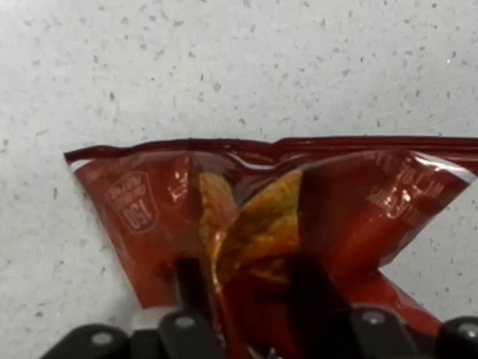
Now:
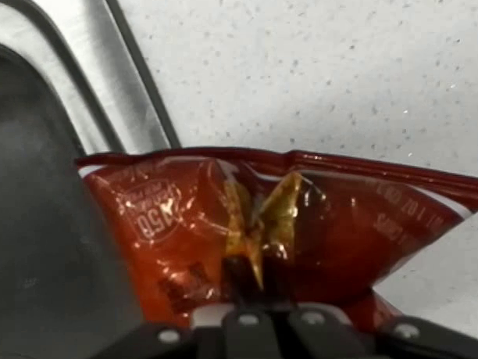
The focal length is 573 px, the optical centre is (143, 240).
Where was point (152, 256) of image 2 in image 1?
moved
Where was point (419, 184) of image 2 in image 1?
moved
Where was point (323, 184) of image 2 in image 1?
moved
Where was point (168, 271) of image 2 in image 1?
moved
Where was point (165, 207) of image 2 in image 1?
moved
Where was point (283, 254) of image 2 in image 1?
moved
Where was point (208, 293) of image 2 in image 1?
moved
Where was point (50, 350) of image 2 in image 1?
out of view
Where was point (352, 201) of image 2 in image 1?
moved
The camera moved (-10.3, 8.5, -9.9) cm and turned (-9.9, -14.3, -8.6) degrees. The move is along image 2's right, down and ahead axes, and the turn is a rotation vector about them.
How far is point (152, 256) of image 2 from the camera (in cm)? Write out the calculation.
Match in image 1: it moved, so can't triangulate
Estimated depth ≈ 16.9 cm
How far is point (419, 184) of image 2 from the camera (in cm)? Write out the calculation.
Match in image 1: it moved, so can't triangulate
Estimated depth ≈ 16.1 cm
